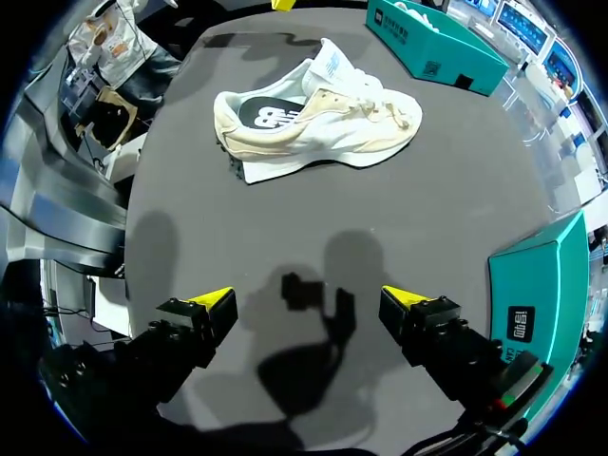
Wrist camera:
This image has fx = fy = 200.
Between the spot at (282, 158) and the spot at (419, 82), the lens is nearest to the spot at (282, 158).
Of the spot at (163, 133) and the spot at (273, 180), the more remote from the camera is the spot at (163, 133).
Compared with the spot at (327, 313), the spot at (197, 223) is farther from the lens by 1.5 inches.
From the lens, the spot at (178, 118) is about 12.6 inches away.
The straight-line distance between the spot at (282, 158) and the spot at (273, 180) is 1.7 inches.
